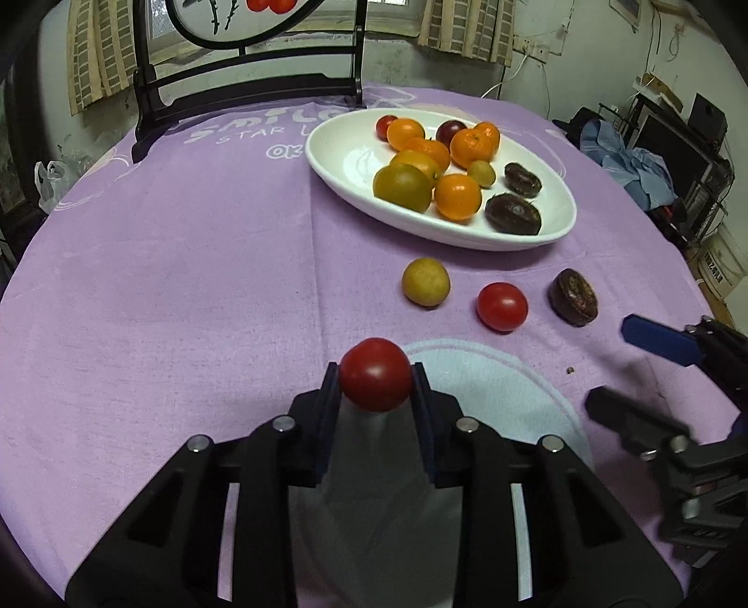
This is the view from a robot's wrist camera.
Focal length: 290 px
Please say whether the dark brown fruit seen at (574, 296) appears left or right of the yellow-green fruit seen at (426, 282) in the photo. Right
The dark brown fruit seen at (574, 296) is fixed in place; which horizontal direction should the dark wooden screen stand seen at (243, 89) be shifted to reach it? Right
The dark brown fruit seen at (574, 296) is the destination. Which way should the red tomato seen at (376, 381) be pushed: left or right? Right
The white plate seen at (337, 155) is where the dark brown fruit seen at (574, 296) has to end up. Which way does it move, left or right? Left
